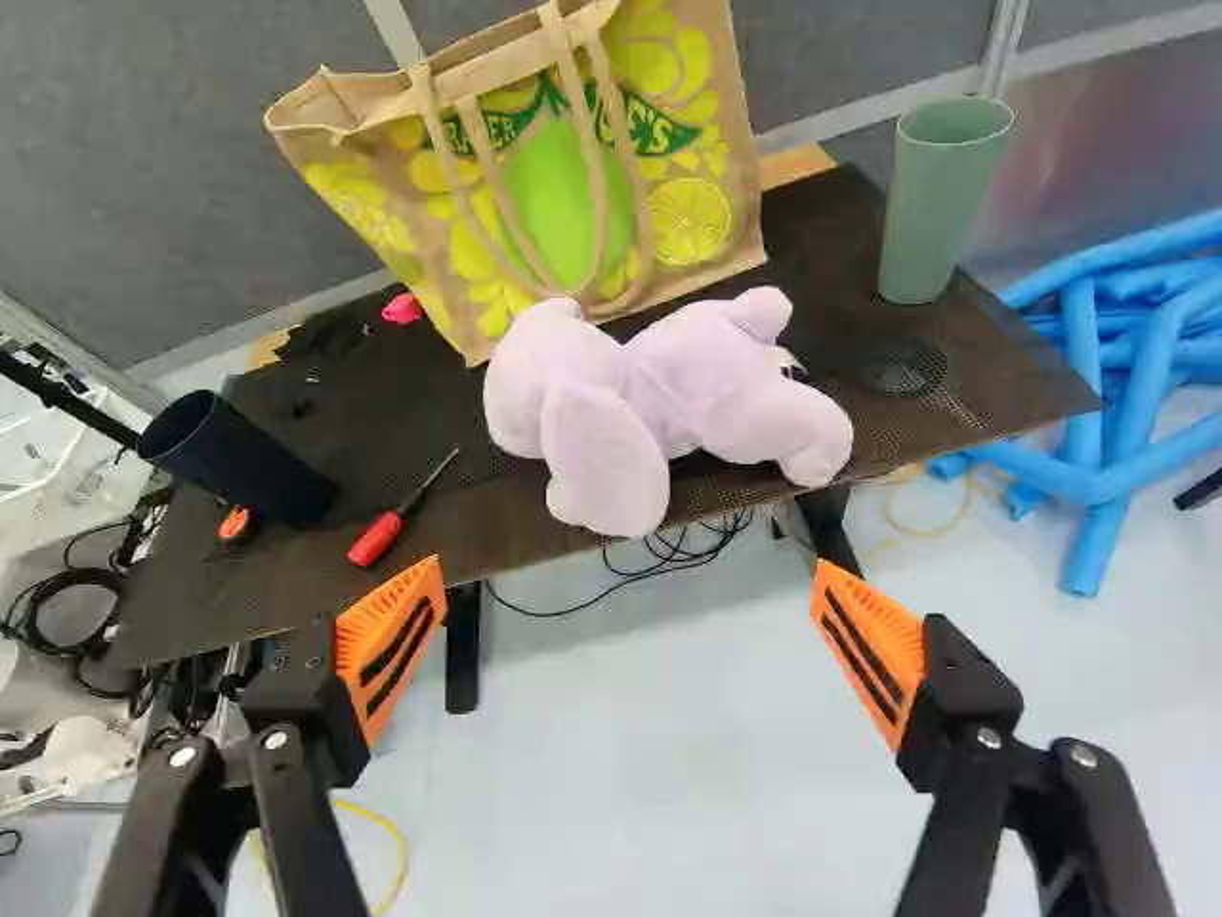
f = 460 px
In reality, the green cup at column 938, row 201 is 0.082 meters wide.
In this photo, of the dark table at column 907, row 430 and the red screwdriver at column 384, row 535, the more distant one is the red screwdriver.
